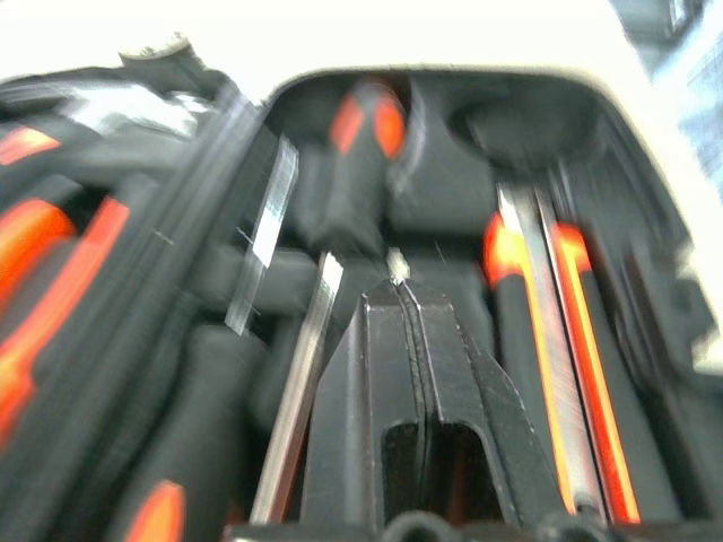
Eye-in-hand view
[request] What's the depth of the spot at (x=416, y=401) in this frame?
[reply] Approximately 6.0 centimeters.
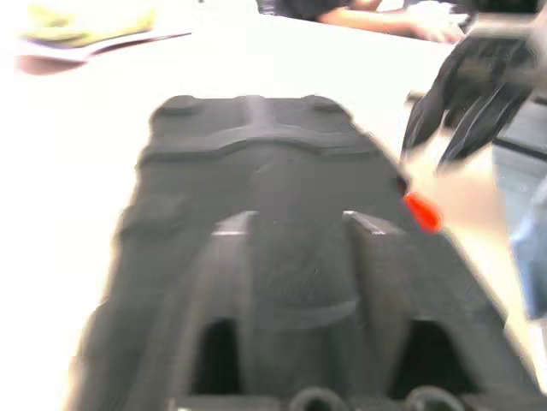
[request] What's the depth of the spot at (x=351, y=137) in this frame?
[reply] Approximately 25.3 centimeters.
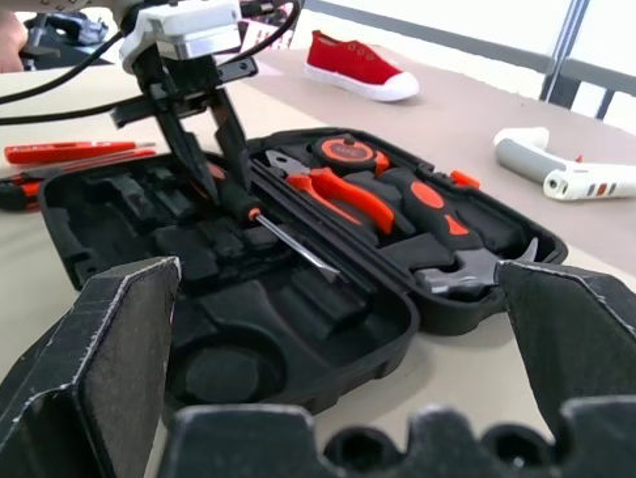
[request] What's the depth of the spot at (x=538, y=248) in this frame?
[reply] Approximately 34.4 centimeters.
